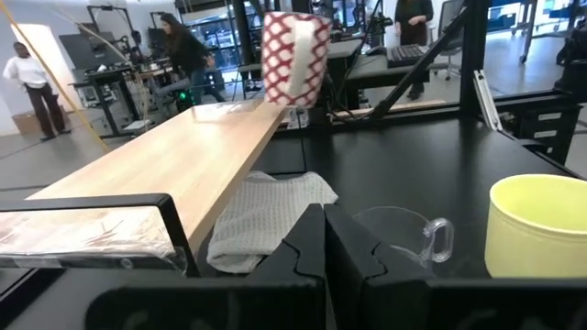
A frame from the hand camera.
With the camera turning rightward, would whatever is at the centre of the current view leave the shot later or earlier than the yellow mug at (537, 225)?
Answer: earlier
Which way would a fan aimed from the yellow mug at (537, 225) at the patterned mug at (296, 32) push the air, left or right as seen by the camera?
Answer: left
Which of the patterned mug at (296, 32) or the yellow mug at (537, 225) survives longer if the picture is cropped downward from its top?
Answer: the yellow mug
